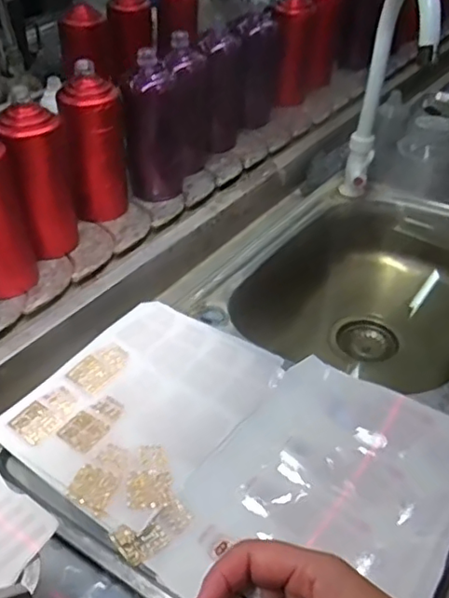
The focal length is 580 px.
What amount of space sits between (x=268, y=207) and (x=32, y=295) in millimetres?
419

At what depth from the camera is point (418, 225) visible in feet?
3.103

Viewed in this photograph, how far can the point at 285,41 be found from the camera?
110.6cm

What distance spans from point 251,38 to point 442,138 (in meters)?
0.344

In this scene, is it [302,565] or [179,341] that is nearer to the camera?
[302,565]

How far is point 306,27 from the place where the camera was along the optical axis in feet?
3.754

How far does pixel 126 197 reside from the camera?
0.844m

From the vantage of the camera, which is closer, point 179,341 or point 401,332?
point 179,341

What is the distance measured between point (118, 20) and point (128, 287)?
674 mm

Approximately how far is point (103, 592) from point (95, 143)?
21.89 inches

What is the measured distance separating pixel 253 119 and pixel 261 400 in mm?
666

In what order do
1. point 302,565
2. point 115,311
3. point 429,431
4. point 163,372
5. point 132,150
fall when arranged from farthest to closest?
point 132,150 > point 115,311 > point 163,372 > point 429,431 > point 302,565

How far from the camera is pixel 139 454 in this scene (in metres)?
0.521

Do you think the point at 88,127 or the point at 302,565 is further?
the point at 88,127

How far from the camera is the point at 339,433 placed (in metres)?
0.537

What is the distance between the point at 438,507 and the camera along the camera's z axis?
46.6 cm

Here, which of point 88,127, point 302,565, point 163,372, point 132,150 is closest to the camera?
point 302,565

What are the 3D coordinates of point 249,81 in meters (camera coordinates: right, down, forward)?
(0.039, -0.362, 1.049)

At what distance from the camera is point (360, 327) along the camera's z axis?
2.718 ft

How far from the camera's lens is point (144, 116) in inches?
32.18

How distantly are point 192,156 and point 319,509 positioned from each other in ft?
2.027

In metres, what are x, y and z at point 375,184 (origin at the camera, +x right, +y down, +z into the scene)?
(0.236, -0.175, 0.965)

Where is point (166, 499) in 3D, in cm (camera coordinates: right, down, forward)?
(-5.0, 17.3, 48.4)
